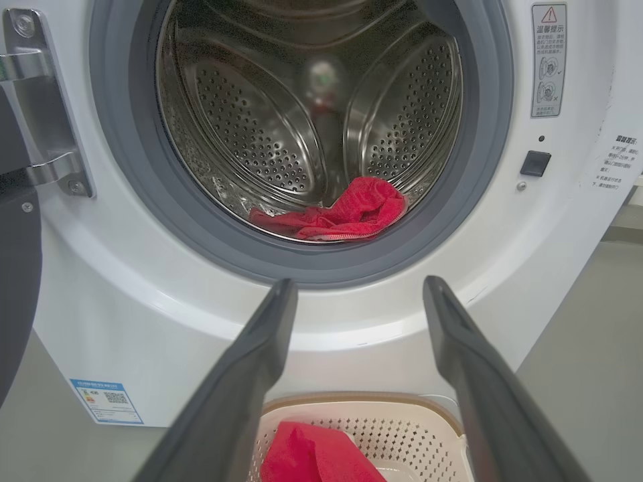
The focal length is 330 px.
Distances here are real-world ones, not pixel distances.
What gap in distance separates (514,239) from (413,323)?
15.0cm

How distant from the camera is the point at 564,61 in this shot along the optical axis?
0.759 feet

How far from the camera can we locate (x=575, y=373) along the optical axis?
0.691 meters

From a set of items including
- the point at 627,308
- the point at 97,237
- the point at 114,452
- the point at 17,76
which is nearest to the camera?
the point at 17,76

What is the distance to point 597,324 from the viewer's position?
84.9 centimetres

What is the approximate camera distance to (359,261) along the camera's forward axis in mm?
363

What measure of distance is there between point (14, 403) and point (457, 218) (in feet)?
2.250

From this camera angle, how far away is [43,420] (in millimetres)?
498

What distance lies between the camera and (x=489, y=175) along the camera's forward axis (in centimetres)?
29.0

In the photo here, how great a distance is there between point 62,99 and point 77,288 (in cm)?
18.9

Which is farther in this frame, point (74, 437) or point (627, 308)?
point (627, 308)

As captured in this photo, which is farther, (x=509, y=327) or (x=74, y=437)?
(x=74, y=437)

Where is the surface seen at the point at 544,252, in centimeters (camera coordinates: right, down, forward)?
(22.6, 1.1, 30.8)

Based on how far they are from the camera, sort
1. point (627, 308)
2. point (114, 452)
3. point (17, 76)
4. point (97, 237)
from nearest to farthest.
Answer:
1. point (17, 76)
2. point (97, 237)
3. point (114, 452)
4. point (627, 308)

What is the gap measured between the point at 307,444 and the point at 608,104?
1.573 feet

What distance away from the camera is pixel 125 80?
27.9cm

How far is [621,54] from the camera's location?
0.705 ft

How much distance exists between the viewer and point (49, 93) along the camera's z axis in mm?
259

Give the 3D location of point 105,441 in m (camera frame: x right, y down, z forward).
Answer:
(-0.314, 0.292, 0.486)

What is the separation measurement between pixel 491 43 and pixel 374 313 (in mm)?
293

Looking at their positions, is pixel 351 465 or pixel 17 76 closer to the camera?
pixel 17 76

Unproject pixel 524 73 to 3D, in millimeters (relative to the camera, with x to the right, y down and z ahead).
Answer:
(161, -134, 246)

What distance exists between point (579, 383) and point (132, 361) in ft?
2.893
